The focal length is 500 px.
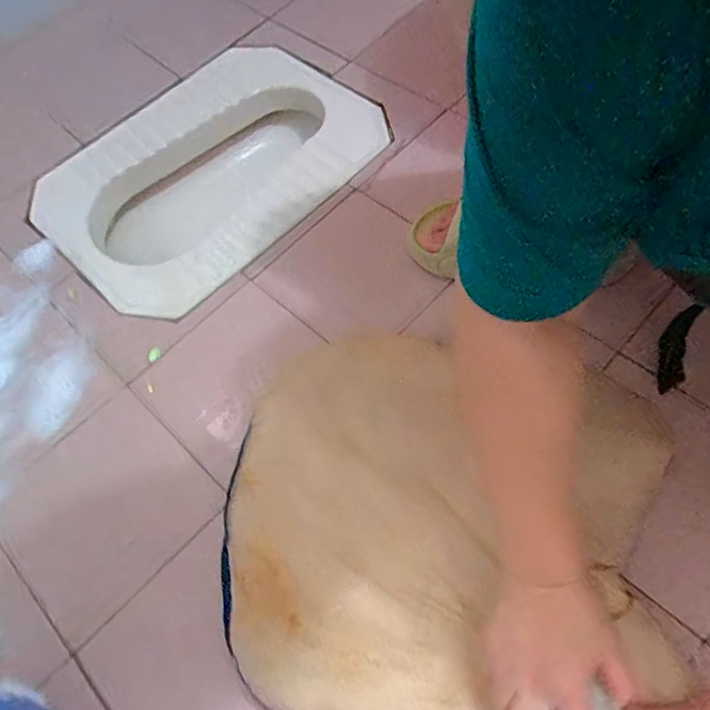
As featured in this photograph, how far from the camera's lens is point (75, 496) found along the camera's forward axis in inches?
20.99

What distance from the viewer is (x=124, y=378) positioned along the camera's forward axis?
605mm

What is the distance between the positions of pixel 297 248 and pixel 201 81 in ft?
1.36

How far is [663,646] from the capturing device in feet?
1.30

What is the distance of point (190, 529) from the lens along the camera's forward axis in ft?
1.70

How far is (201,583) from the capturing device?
49.3 cm

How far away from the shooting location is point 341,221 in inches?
27.58

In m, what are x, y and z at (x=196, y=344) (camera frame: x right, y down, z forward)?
(-0.196, -0.012, 0.620)

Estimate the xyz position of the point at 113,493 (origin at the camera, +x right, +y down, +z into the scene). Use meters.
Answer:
(-0.261, 0.150, 0.535)

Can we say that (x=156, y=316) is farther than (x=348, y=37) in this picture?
No

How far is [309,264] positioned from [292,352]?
0.442ft

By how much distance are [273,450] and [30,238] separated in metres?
0.63

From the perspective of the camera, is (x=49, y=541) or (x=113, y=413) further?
(x=113, y=413)

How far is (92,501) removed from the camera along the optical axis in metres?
0.53

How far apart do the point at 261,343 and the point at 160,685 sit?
0.37m

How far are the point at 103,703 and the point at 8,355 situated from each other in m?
0.42

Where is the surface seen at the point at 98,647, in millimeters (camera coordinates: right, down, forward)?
(-245, 280, 467)

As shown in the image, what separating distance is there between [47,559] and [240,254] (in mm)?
417

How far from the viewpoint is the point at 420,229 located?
2.091 feet

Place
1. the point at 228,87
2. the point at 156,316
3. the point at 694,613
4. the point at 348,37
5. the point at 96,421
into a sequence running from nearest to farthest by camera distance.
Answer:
1. the point at 694,613
2. the point at 96,421
3. the point at 156,316
4. the point at 228,87
5. the point at 348,37

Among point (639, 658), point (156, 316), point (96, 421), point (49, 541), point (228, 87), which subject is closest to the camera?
point (639, 658)

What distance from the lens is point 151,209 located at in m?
0.83

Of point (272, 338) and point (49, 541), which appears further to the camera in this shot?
point (272, 338)
